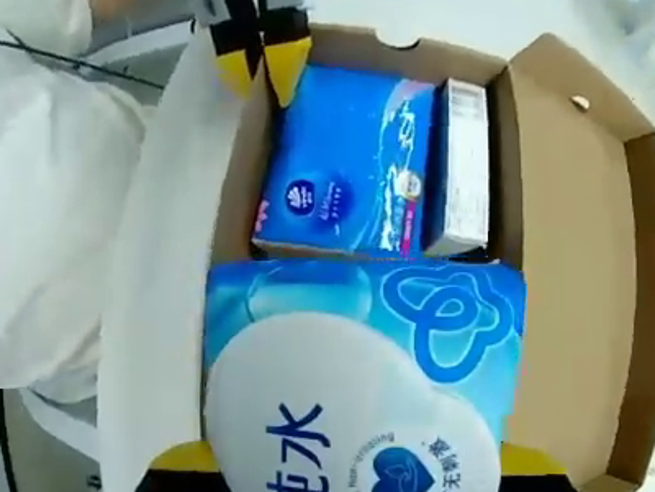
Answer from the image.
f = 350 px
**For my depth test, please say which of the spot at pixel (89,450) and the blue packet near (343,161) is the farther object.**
spot at pixel (89,450)

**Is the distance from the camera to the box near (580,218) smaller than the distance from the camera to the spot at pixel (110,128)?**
Yes.

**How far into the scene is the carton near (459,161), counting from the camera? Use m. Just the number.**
0.195

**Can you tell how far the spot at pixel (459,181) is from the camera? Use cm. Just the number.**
19.2

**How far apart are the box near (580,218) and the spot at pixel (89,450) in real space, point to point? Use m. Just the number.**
0.547

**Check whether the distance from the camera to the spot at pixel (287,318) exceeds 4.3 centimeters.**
Yes.

